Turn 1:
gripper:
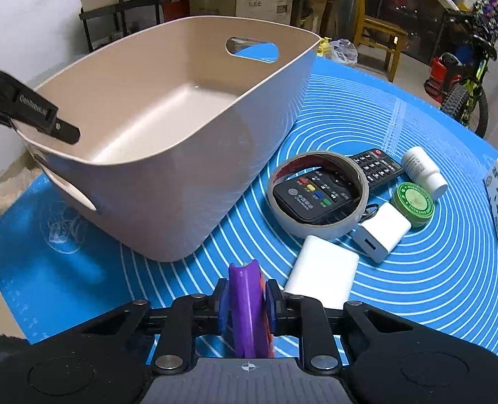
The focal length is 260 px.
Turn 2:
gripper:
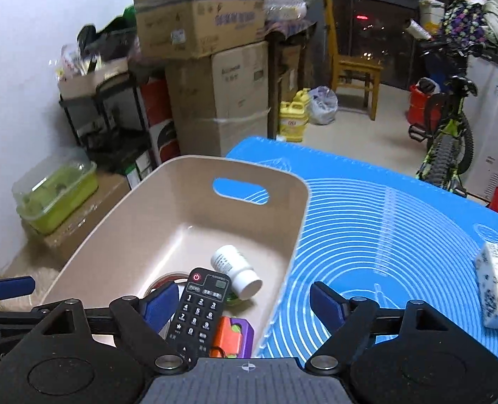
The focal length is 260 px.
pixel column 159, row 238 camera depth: 363 millimetres.
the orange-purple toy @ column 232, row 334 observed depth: 259 millimetres.
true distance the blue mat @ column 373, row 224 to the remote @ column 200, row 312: 315 millimetres.
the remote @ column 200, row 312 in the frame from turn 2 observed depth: 250 millimetres.
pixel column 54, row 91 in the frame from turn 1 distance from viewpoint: 189 millimetres.
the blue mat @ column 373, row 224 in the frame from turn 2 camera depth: 408 millimetres.
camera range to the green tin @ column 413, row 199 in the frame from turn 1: 238 millimetres.
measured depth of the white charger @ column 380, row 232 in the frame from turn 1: 205 millimetres.
